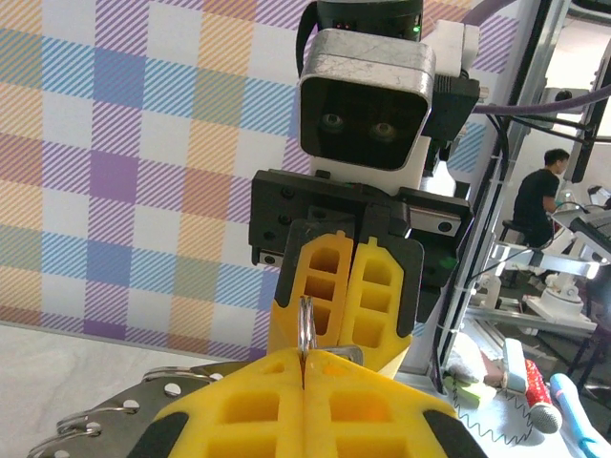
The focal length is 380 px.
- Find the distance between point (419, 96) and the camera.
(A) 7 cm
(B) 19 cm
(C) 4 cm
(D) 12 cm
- D
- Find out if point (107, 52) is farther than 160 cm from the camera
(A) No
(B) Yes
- A
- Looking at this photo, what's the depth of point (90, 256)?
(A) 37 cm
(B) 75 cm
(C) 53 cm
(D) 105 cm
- B
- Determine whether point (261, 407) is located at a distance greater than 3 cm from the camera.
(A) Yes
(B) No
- A
